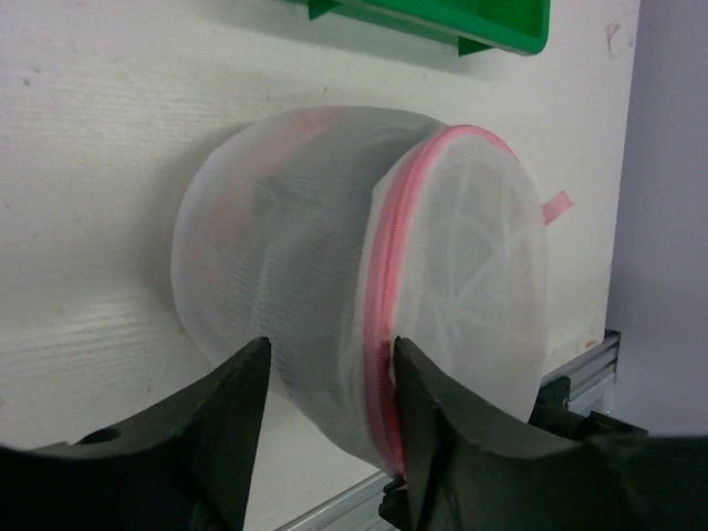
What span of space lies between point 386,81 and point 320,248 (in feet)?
0.71

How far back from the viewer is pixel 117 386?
22.8 centimetres

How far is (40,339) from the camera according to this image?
0.665 ft

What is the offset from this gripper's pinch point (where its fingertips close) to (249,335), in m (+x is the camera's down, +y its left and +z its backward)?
(0.003, 0.037, -0.026)

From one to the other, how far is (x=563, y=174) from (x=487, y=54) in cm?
20.5

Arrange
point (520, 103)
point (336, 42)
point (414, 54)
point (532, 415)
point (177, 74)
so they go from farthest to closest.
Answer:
point (532, 415) → point (520, 103) → point (414, 54) → point (336, 42) → point (177, 74)

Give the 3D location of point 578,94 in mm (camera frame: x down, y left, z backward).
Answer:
(-214, -266, -523)

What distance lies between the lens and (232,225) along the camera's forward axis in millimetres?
195

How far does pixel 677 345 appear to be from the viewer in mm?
673

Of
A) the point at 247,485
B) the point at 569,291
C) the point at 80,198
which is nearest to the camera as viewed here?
the point at 247,485

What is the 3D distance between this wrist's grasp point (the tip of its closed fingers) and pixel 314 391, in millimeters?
20

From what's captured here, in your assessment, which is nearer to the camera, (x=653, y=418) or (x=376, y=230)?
(x=376, y=230)

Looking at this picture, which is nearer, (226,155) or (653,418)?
(226,155)

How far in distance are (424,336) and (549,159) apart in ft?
1.38

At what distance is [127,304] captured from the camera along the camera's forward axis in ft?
0.74

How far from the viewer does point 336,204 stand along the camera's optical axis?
15.5 centimetres

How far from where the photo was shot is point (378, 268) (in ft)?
0.44

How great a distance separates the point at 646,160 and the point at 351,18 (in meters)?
0.58

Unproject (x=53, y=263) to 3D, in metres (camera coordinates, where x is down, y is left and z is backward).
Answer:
(-0.002, 0.146, -0.202)

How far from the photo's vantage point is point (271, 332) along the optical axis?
16.2cm

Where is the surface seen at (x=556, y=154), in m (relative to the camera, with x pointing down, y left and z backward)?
(-0.137, -0.233, -0.511)

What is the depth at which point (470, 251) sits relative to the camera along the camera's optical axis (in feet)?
0.59

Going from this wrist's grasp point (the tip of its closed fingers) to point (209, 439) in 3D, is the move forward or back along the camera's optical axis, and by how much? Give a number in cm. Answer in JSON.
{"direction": "back", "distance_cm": 6.7}

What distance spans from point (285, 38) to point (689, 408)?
0.79 m

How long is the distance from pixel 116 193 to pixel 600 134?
599 mm

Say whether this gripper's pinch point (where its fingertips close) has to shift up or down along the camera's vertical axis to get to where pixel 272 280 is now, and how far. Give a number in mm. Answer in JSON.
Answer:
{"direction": "up", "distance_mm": 20}

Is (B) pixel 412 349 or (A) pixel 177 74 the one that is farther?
(A) pixel 177 74
